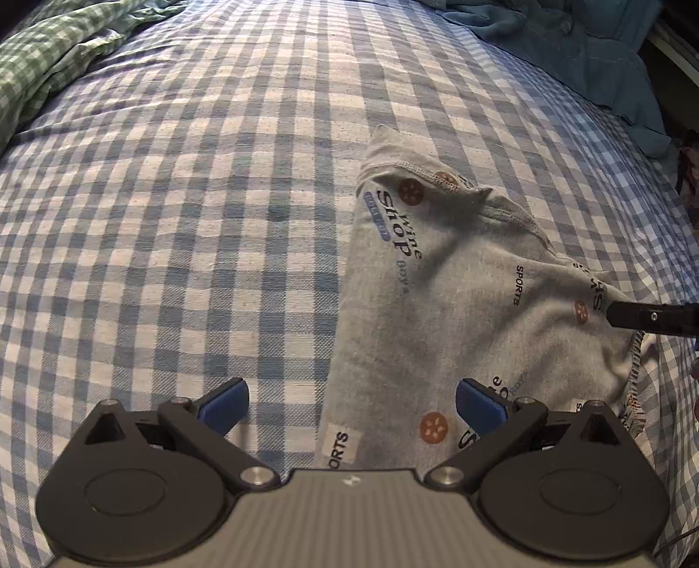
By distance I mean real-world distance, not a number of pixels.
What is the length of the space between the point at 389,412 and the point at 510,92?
473 millimetres

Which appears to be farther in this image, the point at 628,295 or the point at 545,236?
the point at 628,295

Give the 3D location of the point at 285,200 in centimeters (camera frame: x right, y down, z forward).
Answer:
(-4.5, -6.9, 20.7)

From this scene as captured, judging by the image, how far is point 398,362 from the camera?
0.516 feet

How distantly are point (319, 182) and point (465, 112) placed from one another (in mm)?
220

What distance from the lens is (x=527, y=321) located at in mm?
182

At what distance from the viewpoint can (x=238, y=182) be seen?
206 millimetres

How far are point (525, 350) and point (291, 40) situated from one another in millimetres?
428

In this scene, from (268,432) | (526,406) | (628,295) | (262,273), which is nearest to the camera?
(526,406)

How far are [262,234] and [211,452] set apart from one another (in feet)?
0.500

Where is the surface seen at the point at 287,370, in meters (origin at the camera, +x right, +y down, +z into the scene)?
(-0.034, 0.035, 0.166)

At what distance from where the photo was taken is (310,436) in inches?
6.08

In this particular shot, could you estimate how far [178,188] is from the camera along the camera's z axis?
19.6 centimetres

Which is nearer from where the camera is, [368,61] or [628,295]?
[628,295]

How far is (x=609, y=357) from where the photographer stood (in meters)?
0.191

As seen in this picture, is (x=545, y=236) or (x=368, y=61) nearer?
(x=545, y=236)

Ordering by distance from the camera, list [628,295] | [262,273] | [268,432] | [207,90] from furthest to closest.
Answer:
[628,295] > [207,90] > [262,273] > [268,432]

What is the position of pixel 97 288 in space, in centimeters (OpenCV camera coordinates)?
(-16.1, -1.0, 15.8)

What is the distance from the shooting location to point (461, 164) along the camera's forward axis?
0.862ft

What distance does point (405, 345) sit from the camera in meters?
0.163

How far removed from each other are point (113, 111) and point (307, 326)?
0.298 meters

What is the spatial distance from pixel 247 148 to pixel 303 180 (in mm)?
56

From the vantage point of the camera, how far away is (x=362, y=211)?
181mm
